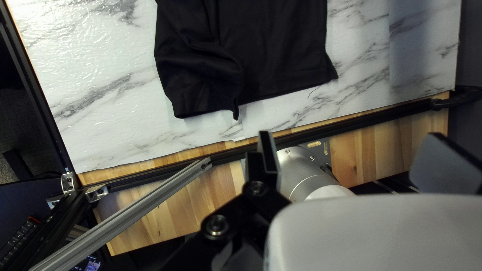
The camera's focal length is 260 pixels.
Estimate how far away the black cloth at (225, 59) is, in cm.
45.9
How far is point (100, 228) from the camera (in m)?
0.330
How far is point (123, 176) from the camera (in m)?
0.486
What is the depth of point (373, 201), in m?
0.079
